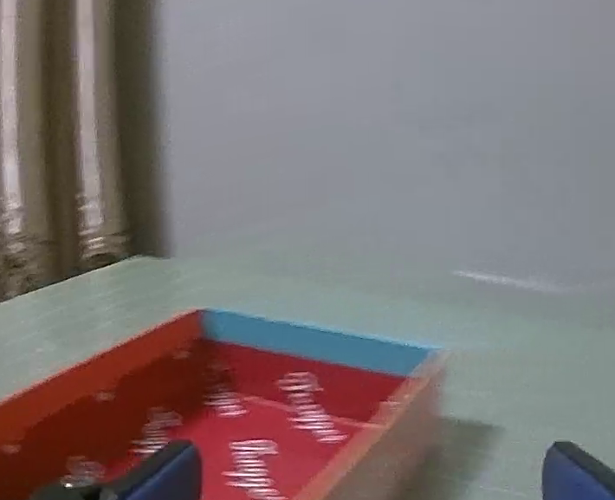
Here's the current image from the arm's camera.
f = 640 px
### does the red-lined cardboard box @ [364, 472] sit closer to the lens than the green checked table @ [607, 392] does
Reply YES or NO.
YES

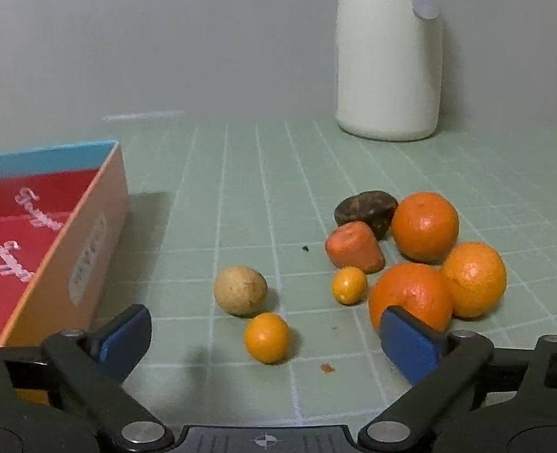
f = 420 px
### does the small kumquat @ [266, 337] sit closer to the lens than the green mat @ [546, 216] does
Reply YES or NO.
YES

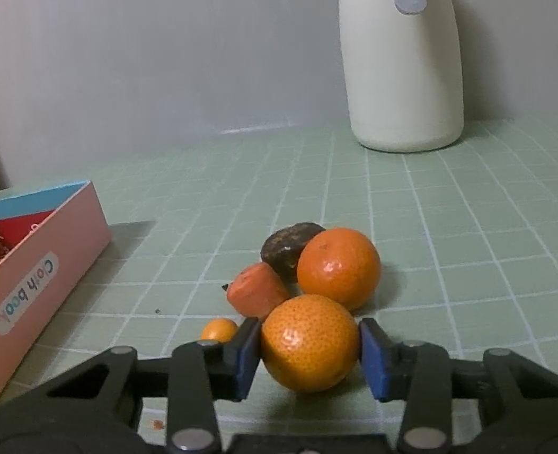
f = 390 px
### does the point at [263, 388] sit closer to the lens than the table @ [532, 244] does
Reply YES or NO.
YES

